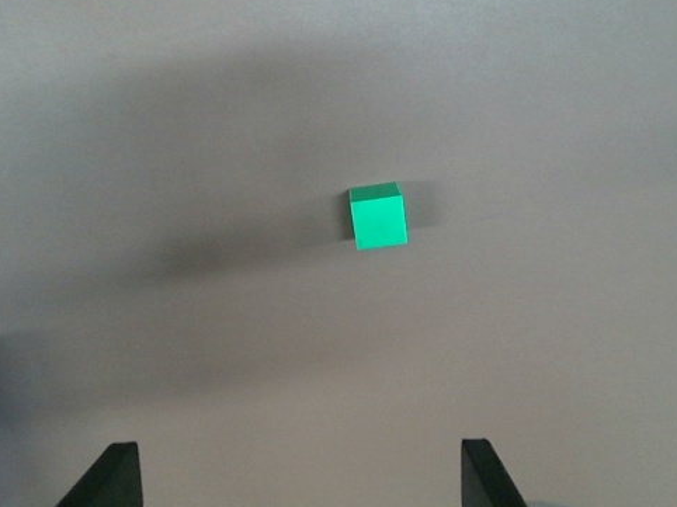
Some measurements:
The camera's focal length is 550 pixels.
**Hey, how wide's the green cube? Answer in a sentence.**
Measured across, the green cube comes to 3.6 cm.

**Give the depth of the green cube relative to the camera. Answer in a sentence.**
From the viewpoint of this photo, the green cube is 37.2 cm away.

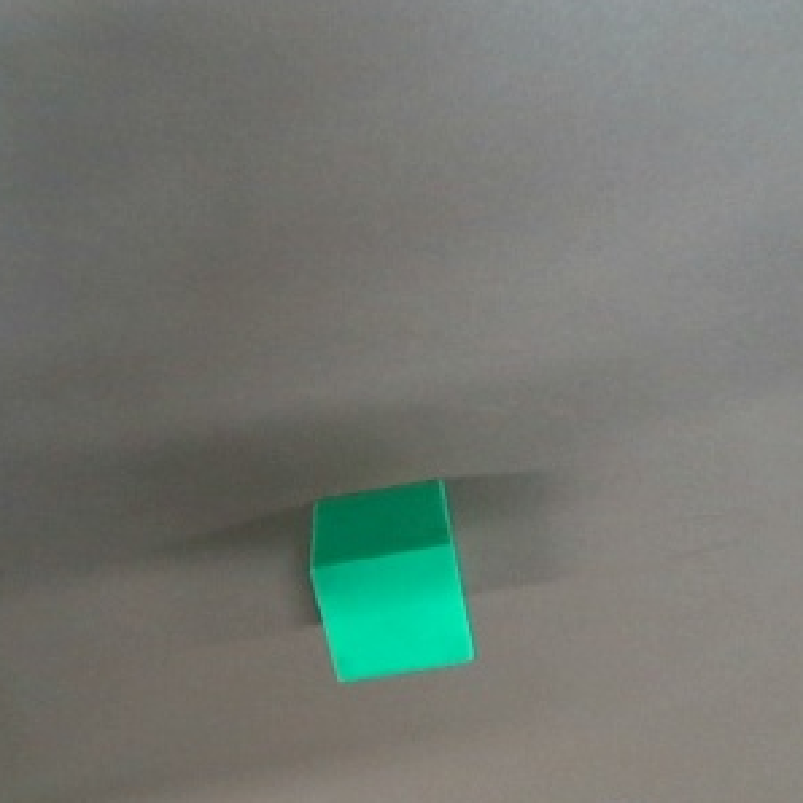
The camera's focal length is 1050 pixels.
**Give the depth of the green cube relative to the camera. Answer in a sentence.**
From the viewpoint of this photo, the green cube is 25.7 cm away.

